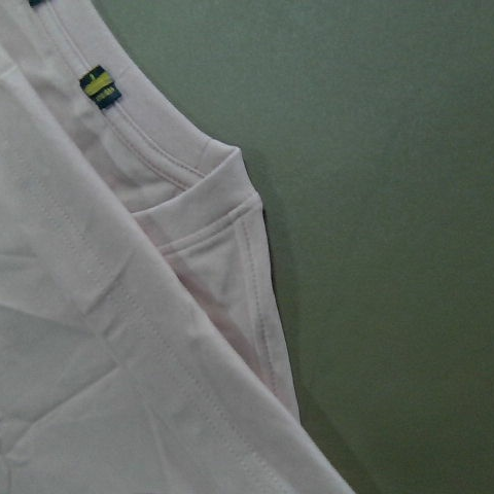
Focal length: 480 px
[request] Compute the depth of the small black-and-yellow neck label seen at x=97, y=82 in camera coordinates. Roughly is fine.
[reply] 20 centimetres
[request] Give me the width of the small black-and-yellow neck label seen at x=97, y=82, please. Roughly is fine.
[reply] 1 centimetre
